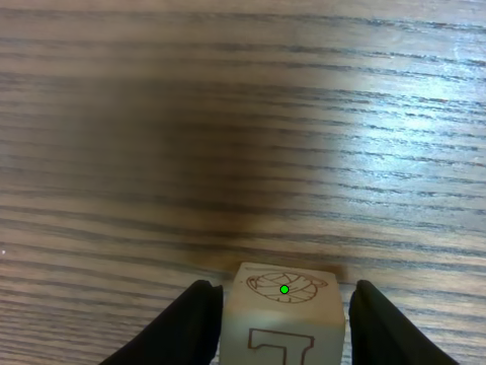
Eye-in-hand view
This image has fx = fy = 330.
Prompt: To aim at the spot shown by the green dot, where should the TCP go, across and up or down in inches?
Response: 0.1 inches to the right and 0.2 inches up

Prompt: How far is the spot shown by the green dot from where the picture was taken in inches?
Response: approximately 3.6 inches

